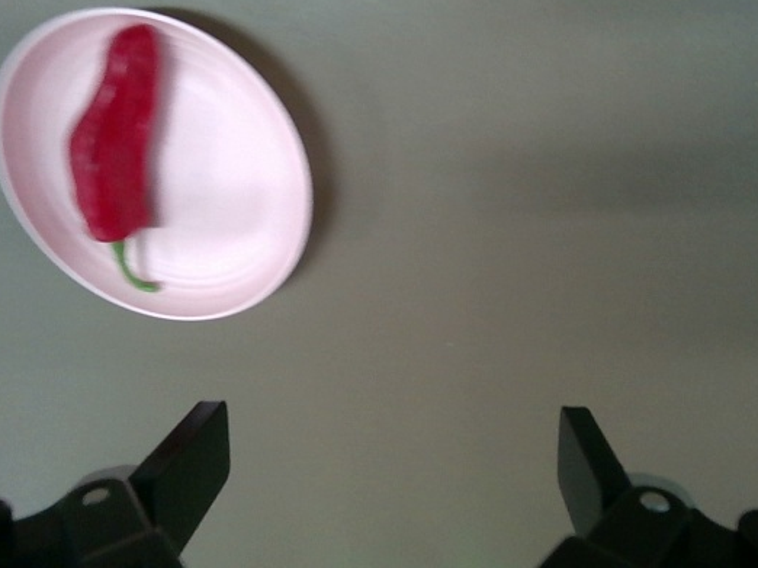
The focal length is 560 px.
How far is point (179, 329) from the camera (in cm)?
41.5
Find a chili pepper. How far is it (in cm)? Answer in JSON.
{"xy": [111, 135], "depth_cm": 32.4}
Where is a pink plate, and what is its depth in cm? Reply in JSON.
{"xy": [224, 244], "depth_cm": 37.2}
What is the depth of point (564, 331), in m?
0.38
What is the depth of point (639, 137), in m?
0.32
